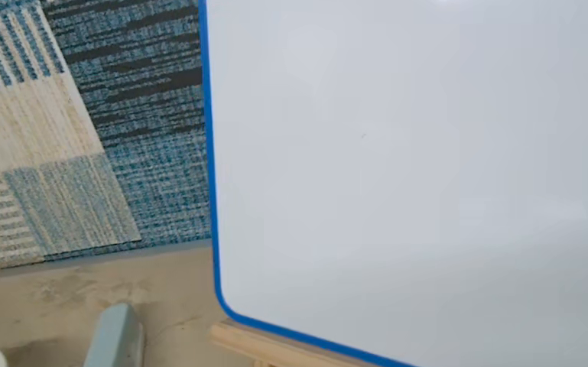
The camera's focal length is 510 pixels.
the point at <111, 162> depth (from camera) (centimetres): 56.4
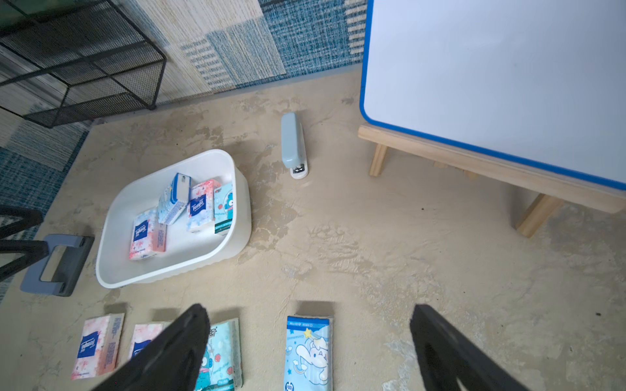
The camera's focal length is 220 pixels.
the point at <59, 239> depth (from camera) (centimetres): 42.3
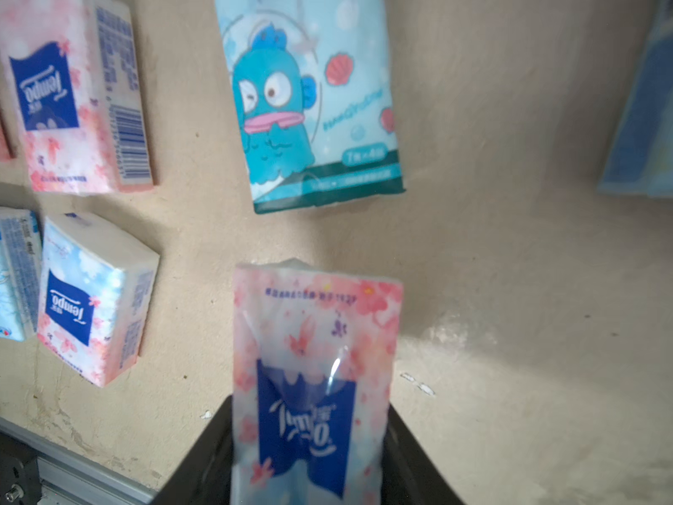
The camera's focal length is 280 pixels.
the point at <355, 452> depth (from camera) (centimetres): 7.1
